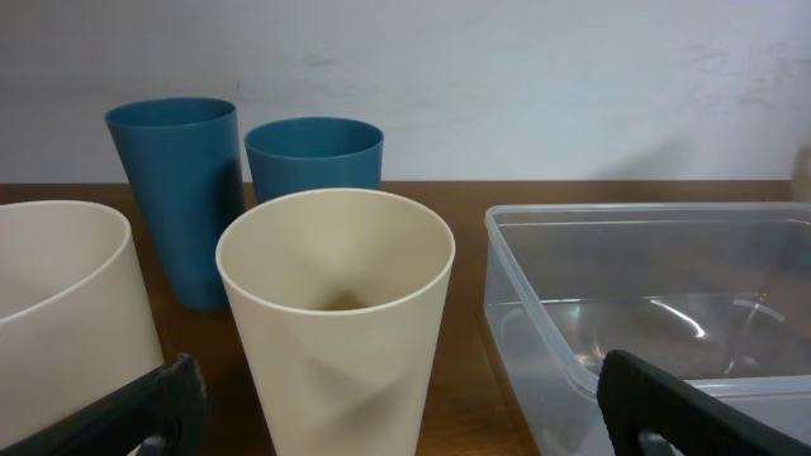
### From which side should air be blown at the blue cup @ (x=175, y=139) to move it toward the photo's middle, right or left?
Left.

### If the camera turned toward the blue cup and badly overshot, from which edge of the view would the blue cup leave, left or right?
Right.

